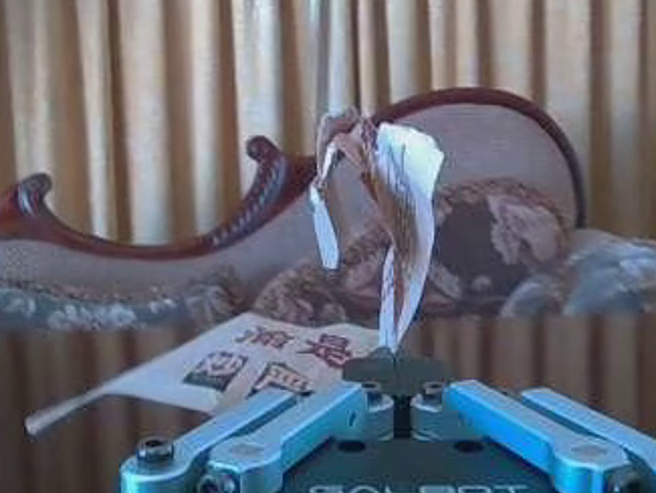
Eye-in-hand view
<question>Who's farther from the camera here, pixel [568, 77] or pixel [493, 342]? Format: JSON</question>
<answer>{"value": "pixel [568, 77]"}</answer>
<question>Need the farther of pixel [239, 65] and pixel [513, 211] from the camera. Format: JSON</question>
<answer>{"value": "pixel [239, 65]"}</answer>
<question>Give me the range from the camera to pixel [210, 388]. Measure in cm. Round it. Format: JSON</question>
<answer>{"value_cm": 63}</answer>
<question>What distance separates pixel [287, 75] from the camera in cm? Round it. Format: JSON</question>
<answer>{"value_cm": 244}</answer>
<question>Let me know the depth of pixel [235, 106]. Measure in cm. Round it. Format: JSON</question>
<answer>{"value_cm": 249}</answer>
